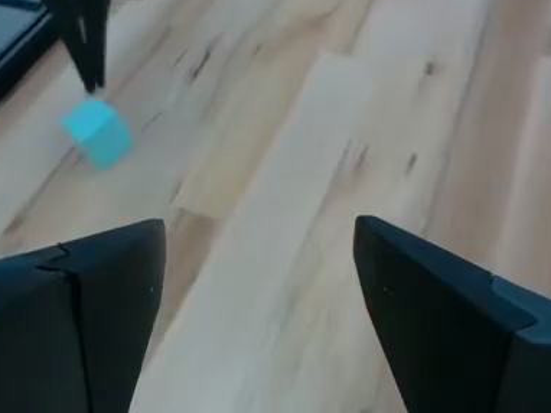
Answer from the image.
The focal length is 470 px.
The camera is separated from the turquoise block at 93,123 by 0.294 metres.
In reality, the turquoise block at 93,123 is 0.032 metres wide.
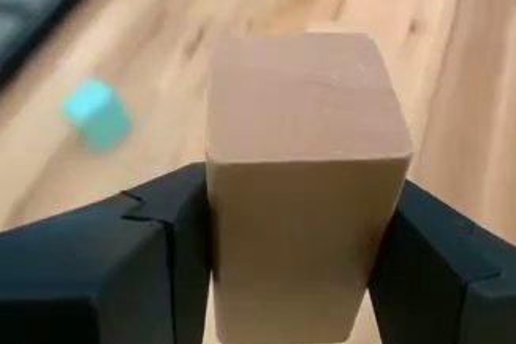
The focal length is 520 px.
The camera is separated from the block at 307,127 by 0.077 metres.
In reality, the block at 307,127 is 0.029 metres wide.
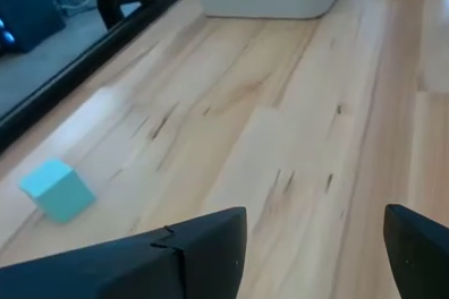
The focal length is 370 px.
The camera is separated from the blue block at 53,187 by 0.247 metres.
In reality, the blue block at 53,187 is 0.042 metres wide.
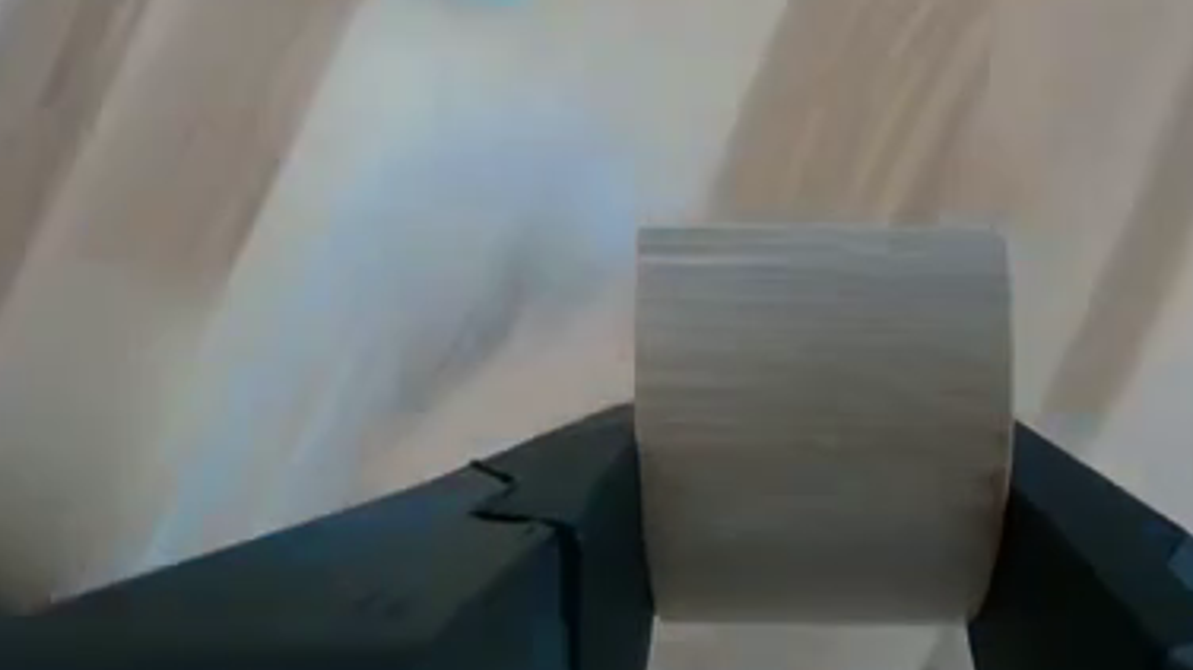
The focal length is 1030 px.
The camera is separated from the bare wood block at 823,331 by 0.086 metres.
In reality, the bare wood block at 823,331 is 0.031 metres wide.
